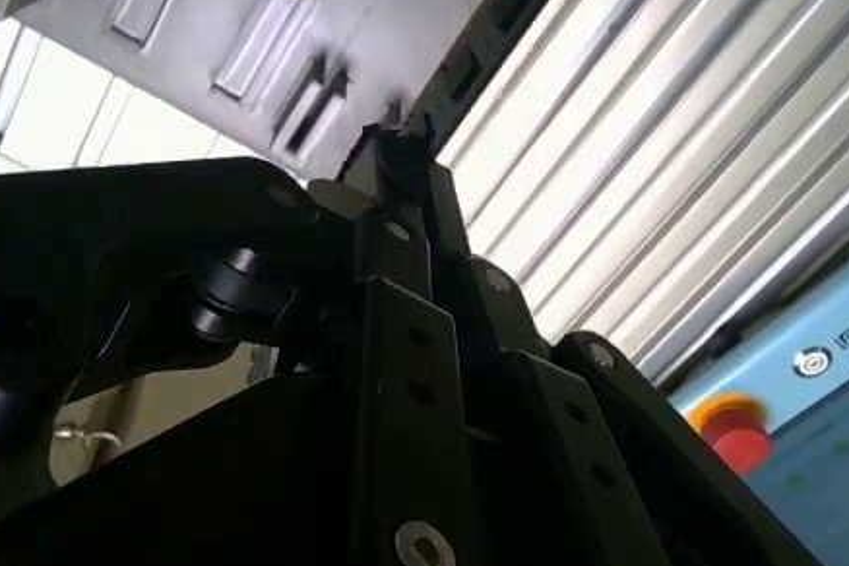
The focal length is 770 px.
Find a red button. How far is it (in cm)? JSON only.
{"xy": [737, 435], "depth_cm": 34.5}
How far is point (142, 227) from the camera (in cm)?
9.1
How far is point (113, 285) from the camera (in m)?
0.087
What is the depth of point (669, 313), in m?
0.373
